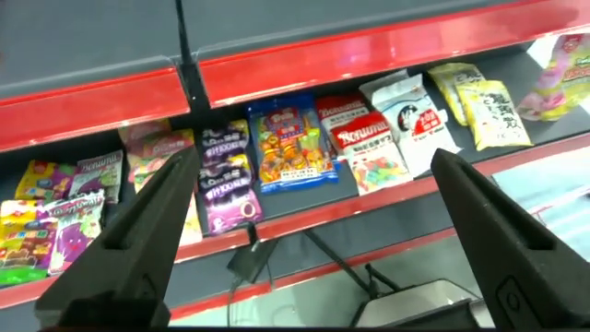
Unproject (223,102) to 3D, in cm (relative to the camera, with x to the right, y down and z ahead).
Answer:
(-6.3, -6.4, 26.4)

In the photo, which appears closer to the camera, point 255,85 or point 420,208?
point 255,85

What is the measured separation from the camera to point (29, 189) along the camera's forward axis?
61.6cm

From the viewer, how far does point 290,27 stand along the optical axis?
255 mm

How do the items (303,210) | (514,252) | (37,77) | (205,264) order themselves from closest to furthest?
(514,252) → (37,77) → (303,210) → (205,264)

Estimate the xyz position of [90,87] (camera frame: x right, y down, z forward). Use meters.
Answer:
(-0.164, -0.071, 0.239)

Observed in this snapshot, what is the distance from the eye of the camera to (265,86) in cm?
26.5

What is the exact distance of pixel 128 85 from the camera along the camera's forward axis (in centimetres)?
24.3

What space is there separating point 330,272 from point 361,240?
14.7cm

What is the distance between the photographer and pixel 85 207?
60.6cm

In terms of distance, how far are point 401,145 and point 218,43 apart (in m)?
0.513

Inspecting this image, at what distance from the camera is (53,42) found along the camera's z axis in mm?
259

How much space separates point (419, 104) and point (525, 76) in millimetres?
358

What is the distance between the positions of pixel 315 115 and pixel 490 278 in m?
0.628

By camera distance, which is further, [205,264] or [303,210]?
[205,264]

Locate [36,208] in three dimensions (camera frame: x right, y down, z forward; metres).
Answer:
(-0.527, 0.068, 0.606)

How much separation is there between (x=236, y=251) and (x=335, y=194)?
453 mm

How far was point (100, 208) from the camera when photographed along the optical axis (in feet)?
1.976

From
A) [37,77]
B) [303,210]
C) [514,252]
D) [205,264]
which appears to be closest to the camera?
[514,252]

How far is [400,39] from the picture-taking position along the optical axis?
0.269m

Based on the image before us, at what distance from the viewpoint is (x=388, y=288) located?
1.021m

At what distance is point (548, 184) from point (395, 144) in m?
0.886

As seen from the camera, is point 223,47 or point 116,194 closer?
point 223,47
